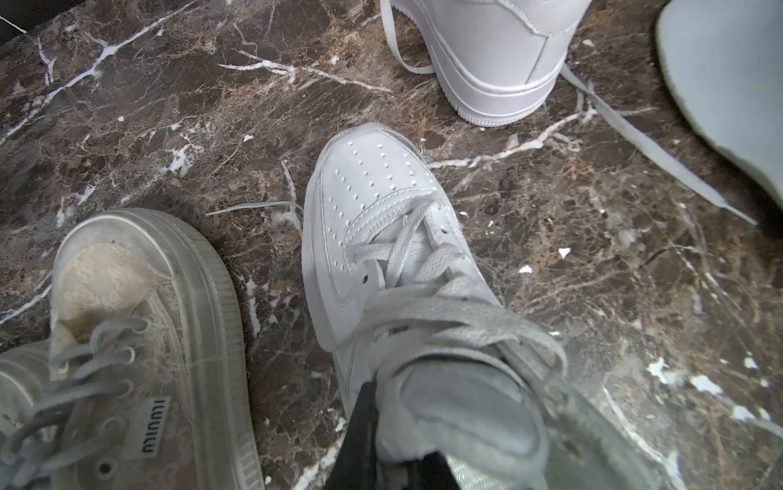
Question: How far does the white perforated leather sneaker at pixel (372, 186) lie from the point of view of this shot, in cm?
Answer: around 14.7 centimetres

Question: Relative to the claw's center line in the wrist camera, how far up or down is the white perforated leather sneaker at pixel (372, 186), in cm?
Answer: 4.4 centimetres up

